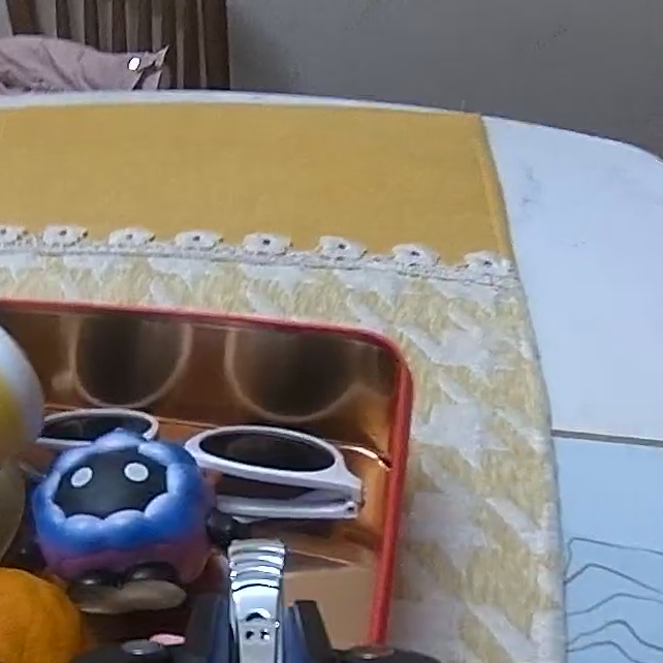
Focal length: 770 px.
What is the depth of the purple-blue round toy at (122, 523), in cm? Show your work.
Real span ~ 4.9 cm
Endpoints: (122, 431), (122, 609)
Apparent span = 609 - 431 = 178 px
Distance = focal length * real span / apparent span = 770 * 4.9 / 178 = 21.2 cm
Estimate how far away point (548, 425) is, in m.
0.281
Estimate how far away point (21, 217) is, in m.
0.396
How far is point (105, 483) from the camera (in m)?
0.200
